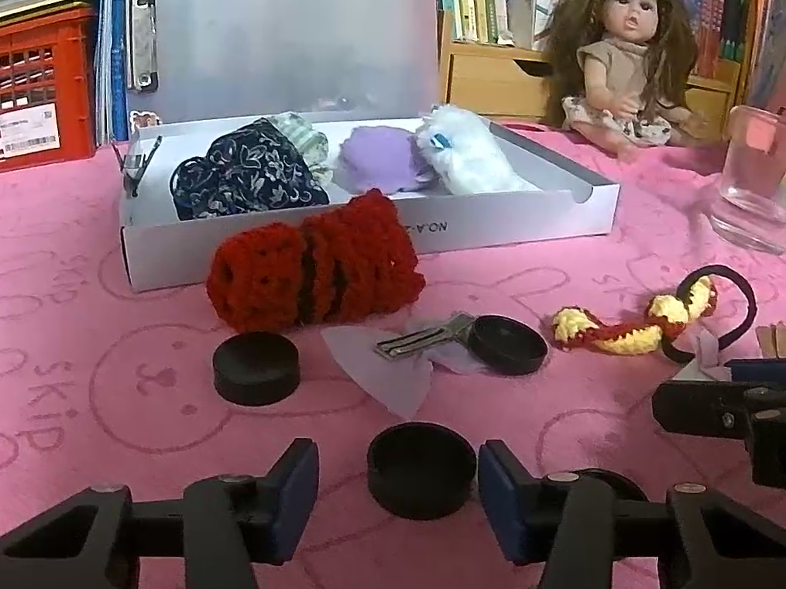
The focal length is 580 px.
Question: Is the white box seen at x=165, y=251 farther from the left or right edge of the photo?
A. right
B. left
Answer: A

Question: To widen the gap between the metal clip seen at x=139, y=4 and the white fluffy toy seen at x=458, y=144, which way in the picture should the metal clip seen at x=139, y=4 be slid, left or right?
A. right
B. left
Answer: B

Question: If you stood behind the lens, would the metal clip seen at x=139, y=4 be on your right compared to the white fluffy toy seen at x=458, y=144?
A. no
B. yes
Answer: A

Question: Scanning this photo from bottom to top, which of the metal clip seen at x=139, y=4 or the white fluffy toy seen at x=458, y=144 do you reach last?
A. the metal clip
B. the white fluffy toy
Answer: A

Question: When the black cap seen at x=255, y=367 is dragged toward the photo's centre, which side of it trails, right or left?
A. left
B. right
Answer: A

